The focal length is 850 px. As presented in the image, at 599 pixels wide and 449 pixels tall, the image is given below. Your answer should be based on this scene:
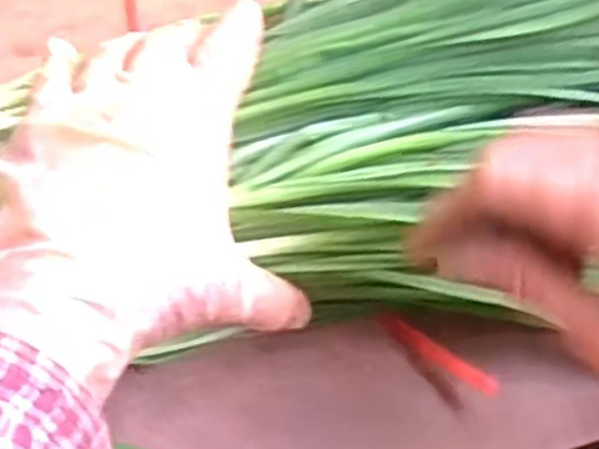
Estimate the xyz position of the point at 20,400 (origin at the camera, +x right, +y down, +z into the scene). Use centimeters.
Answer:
(-7.3, 4.8, 23.6)

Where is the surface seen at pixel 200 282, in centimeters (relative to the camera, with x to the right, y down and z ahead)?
(-3.2, 2.0, 29.3)

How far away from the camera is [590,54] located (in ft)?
1.160

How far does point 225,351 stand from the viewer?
0.366 meters

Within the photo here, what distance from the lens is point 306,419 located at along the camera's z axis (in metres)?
0.352

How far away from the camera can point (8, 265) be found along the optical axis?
0.270 m

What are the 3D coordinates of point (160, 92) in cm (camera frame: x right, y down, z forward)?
(-4.7, -4.5, 31.2)

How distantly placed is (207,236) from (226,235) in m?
0.011

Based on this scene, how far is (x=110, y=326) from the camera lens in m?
0.260

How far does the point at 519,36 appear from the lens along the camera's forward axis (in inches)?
13.80

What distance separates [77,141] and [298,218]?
80 mm

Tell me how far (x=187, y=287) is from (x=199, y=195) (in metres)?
0.034

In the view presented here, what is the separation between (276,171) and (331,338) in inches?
3.23

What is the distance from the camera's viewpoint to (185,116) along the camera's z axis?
310mm

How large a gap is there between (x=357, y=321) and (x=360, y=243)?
0.054 metres

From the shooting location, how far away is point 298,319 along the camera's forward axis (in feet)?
1.113

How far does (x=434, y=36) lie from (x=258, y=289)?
0.125m

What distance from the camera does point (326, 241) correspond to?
32.5cm
